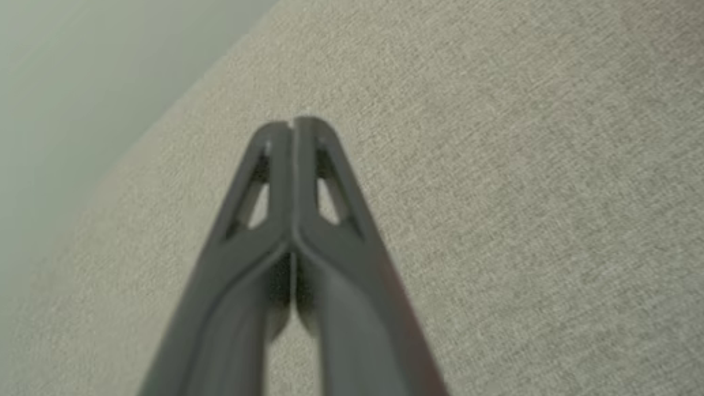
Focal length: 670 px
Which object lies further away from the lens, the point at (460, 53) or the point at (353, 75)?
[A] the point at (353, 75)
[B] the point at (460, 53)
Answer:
[A] the point at (353, 75)
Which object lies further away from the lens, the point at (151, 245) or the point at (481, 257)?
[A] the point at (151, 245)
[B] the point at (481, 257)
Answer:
[A] the point at (151, 245)
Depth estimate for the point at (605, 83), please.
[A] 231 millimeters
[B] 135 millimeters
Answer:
[A] 231 millimeters
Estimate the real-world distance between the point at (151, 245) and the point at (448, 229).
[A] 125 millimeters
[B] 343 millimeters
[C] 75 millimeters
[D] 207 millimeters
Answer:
[D] 207 millimeters
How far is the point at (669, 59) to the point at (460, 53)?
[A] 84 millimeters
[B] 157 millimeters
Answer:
[A] 84 millimeters
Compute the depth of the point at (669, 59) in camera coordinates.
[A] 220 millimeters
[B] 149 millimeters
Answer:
[A] 220 millimeters
